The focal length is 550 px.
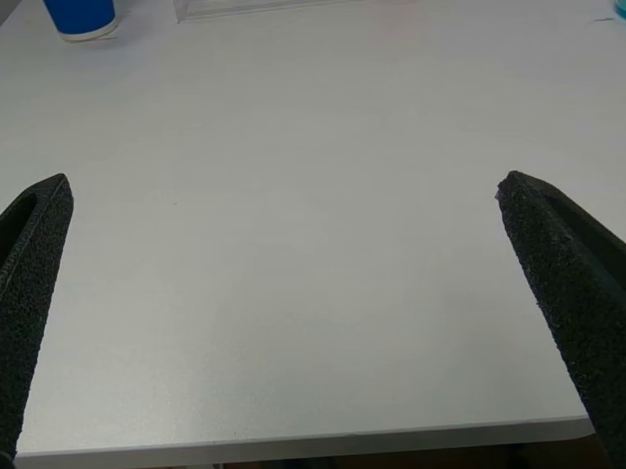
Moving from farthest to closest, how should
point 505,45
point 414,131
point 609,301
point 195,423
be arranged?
point 505,45, point 414,131, point 195,423, point 609,301

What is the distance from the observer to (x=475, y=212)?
30.5 cm

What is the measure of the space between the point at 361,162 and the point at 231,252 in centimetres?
10.4

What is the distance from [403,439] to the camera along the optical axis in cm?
22.4

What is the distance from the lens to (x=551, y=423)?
22.3cm

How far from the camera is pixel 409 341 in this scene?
24.9cm

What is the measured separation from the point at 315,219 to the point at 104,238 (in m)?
0.122

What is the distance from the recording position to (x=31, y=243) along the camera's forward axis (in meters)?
0.093

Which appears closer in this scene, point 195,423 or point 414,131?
point 195,423

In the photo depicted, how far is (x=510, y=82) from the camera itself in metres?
0.398

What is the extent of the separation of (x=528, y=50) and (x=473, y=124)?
0.114 metres

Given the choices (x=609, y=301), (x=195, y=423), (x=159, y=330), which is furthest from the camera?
(x=159, y=330)

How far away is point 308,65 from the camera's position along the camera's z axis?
0.434m

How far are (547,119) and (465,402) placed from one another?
8.45 inches

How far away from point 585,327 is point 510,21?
437 millimetres

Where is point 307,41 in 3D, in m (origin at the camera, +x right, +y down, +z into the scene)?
(-0.006, -0.167, 0.465)

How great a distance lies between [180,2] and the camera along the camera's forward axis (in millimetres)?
520

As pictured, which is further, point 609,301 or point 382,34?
point 382,34

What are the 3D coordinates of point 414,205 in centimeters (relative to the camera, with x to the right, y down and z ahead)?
(5.6, -1.6, 31.1)

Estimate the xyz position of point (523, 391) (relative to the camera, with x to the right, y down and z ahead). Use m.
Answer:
(0.083, 0.062, 0.231)

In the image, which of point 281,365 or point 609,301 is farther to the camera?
point 281,365

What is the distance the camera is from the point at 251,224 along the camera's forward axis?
306 millimetres

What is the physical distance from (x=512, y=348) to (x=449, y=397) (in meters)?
0.038
